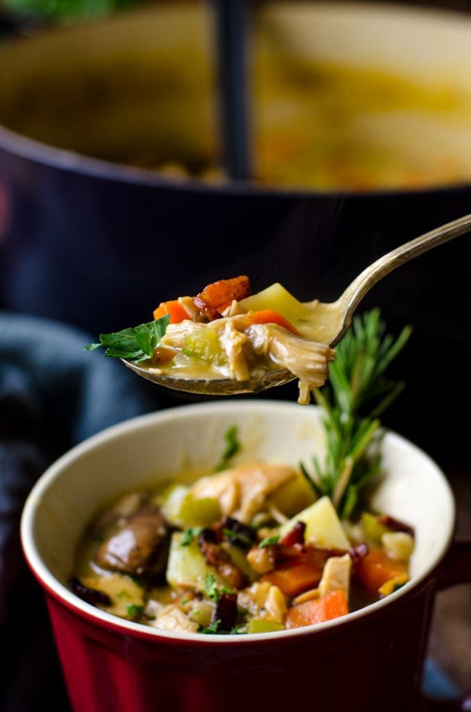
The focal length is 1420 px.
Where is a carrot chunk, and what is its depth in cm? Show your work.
Location: (294, 578)
Edge pixels: (262, 580), (321, 574)
Apparent size = √((321 − 262)² + (580 − 574)²) = 59 px
True size ≈ 1.6 cm
Distance = focal length × true size / apparent size = 1420 × 1.6 / 59 = 38.5 cm
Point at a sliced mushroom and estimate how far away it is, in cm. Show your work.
Location: (135, 543)
Edge pixels: (110, 569), (162, 516)
Apparent size = √((162 − 110)² + (569 − 516)²) = 74 px
True size ≈ 2.1 cm
Distance = focal length × true size / apparent size = 1420 × 2.1 / 74 = 40.3 cm
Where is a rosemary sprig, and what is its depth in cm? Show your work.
Location: (355, 411)
Edge pixels: (340, 514), (376, 308)
Apparent size = √((376 − 340)² + (514 − 308)²) = 209 px
True size ≈ 6.2 cm
Distance = focal length × true size / apparent size = 1420 × 6.2 / 209 = 42.1 cm
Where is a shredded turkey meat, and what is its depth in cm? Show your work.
Location: (260, 350)
Edge pixels: (169, 326), (326, 367)
Apparent size = √((326 − 169)² + (367 − 326)²) = 162 px
True size ≈ 4.0 cm
Distance = focal length × true size / apparent size = 1420 × 4.0 / 162 = 35.1 cm
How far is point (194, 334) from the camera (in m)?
0.354
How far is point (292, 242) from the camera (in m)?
0.508
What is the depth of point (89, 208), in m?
0.549
